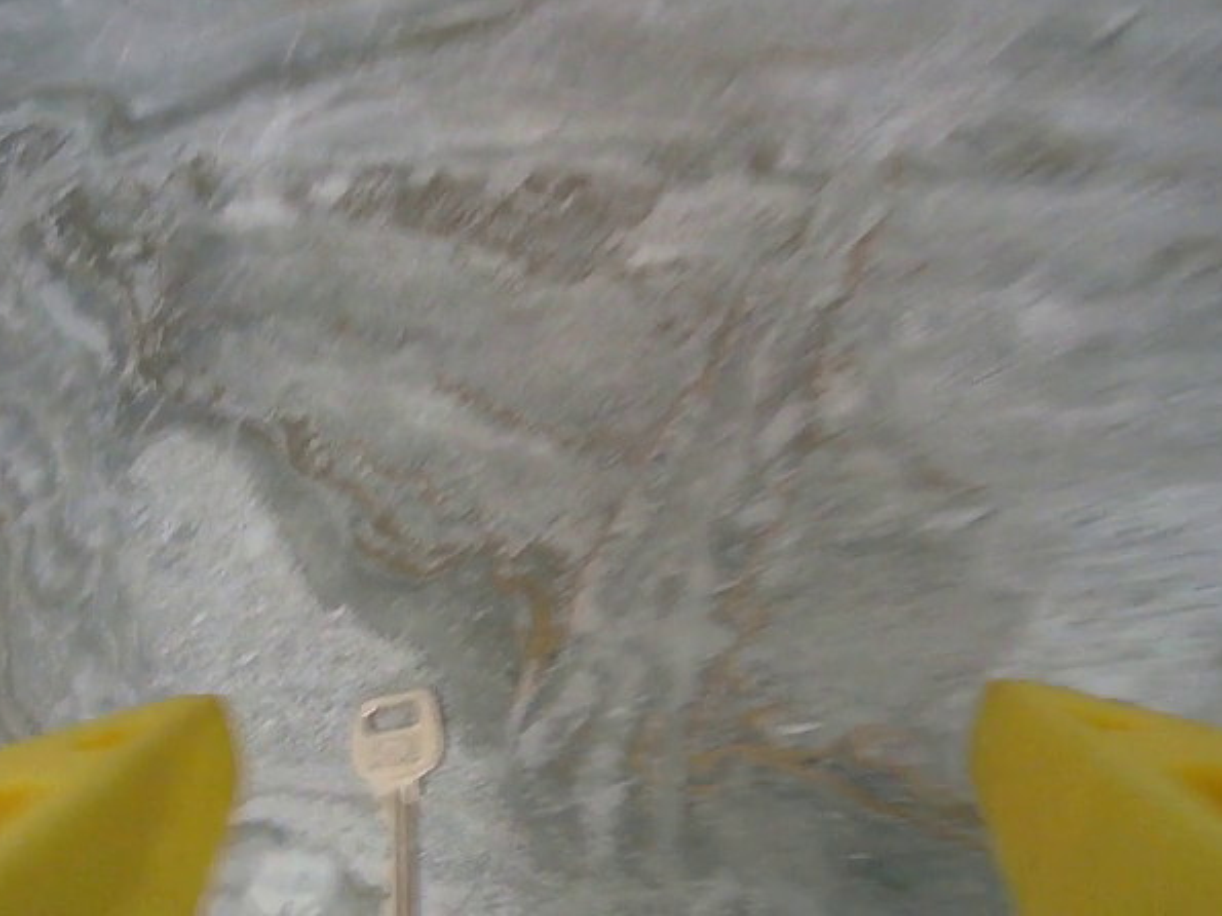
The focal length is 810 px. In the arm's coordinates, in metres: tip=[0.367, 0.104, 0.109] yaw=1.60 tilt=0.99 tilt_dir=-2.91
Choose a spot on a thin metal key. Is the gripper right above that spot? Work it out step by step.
Thin metal key: pixel (397, 752)
Where the gripper would land: (731, 792)
Offset right in the image ~ -0.081 m
Offset up in the image ~ 0.011 m
Image right, in the arm's axes = (cos(yaw), sin(yaw)) = (cos(1.60), sin(1.60)) = (-0.029, 1.000)
Image up, in the arm's axes = (-sin(yaw), cos(yaw)) = (-1.000, -0.029)
Move = offset right * image right + offset up * image up = -0.081 * (-0.029, 1.000) + 0.011 * (-1.000, -0.029) = (-0.009, -0.081) m
Goal = tip + move = (0.367, 0.104) + (-0.009, -0.081) = (0.358, 0.023) m
Distance to move = sqrt((-0.009)**2 + (-0.081)**2) = 0.081 m
Lined up (within 0.02 m)? 0.081 >= 0.02, so no
